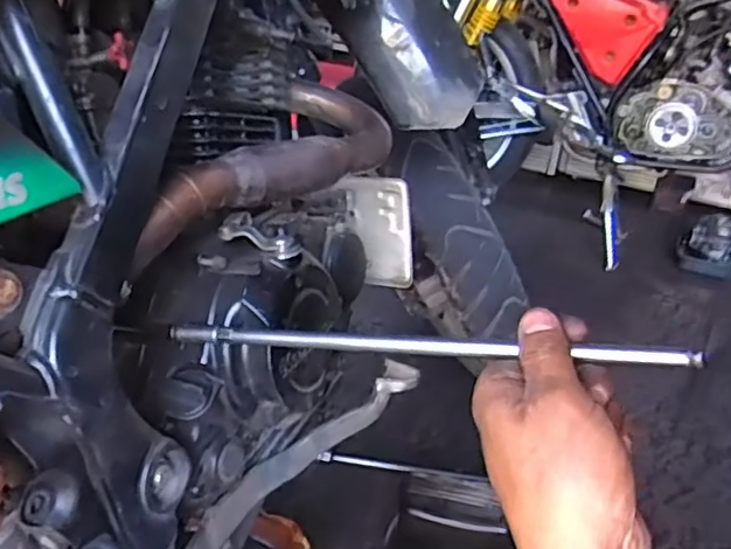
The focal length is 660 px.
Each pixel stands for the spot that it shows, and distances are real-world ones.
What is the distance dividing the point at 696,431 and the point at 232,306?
0.99 m

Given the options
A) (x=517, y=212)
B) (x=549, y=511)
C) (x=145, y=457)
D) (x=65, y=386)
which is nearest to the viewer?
(x=549, y=511)

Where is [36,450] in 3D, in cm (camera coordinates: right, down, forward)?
(-14.1, 7.6, 28.3)

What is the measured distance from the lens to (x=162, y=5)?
15.21 inches

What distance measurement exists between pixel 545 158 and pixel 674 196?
0.43 metres

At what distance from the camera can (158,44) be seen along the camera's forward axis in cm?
37.1

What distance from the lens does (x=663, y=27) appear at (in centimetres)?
144.9

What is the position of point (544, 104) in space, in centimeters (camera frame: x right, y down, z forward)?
(42.3, -40.1, 155.5)

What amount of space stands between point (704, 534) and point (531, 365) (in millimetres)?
801

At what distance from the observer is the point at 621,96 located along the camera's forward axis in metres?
1.54

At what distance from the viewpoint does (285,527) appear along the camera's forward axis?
76.2 centimetres

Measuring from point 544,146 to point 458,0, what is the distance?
72.8 cm

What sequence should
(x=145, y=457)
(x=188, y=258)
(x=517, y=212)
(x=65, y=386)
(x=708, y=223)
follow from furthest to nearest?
(x=517, y=212), (x=708, y=223), (x=188, y=258), (x=145, y=457), (x=65, y=386)

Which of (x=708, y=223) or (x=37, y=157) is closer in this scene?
(x=37, y=157)

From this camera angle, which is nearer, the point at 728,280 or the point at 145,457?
the point at 145,457

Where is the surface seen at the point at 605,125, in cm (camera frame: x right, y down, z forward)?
(55.8, -34.6, 153.3)

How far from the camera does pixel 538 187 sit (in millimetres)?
2125

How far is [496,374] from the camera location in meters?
0.32

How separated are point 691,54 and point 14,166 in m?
1.53

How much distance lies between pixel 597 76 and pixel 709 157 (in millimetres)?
313

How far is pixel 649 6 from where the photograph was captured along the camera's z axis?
55.78 inches

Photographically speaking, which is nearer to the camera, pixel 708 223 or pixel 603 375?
pixel 603 375

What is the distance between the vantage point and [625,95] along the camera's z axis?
154.2 cm
